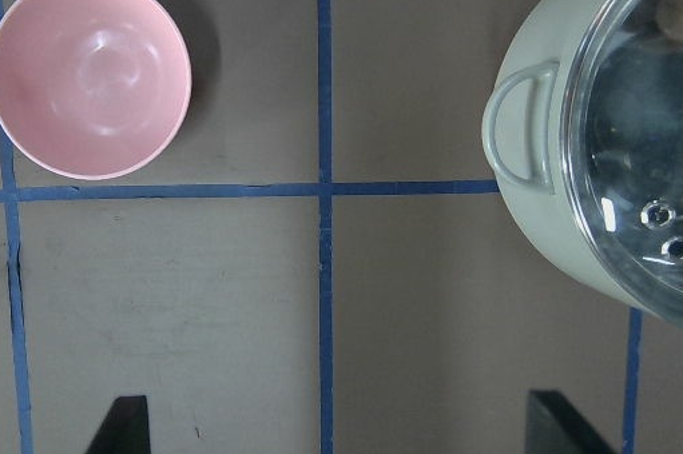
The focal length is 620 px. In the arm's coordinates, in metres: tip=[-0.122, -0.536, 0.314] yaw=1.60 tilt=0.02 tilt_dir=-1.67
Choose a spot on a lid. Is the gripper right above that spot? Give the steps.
Lid: at (635, 107)
Where the gripper would land: (307, 219)
Error right in the image: about 0.222 m
Error up in the image: about 0.081 m
Image right, in the arm's axes = (cos(yaw), sin(yaw)) = (cos(1.60), sin(1.60)) = (-0.029, 1.000)
Image up, in the arm's axes = (-sin(yaw), cos(yaw)) = (-1.000, -0.029)
Move = error right * image right + error up * image up = 0.222 * (-0.029, 1.000) + 0.081 * (-1.000, -0.029) = (-0.087, 0.220) m
Goal = tip + move = (-0.122, -0.536) + (-0.087, 0.220) = (-0.209, -0.316) m
Distance to move = sqrt((-0.087)^2 + 0.220^2) = 0.237 m
Lined up (within 0.02 m)? 0.237 >= 0.02, so no
